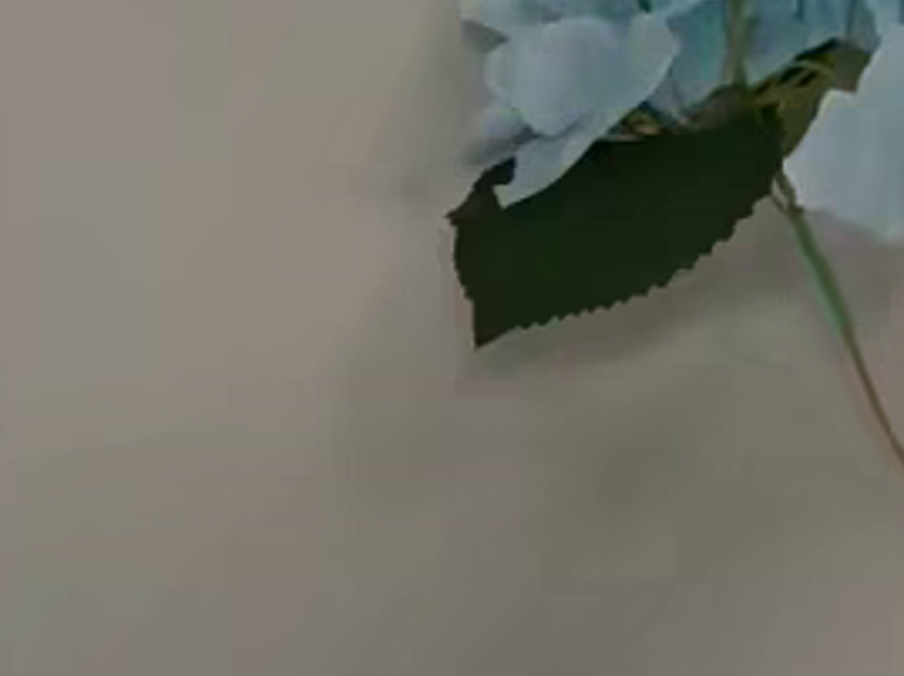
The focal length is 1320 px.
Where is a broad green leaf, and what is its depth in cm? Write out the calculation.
Location: (620, 216)
Edges: (457, 268), (776, 171)
Size in pixels = √((776 − 457)² + (268 − 171)²) = 333 px
Actual size ≈ 8.8 cm
Depth = focal length × actual size / size in pixels = 1320 × 8.8 / 333 = 34.9 cm
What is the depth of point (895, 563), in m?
0.46
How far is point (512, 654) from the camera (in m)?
0.38
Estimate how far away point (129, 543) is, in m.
0.33
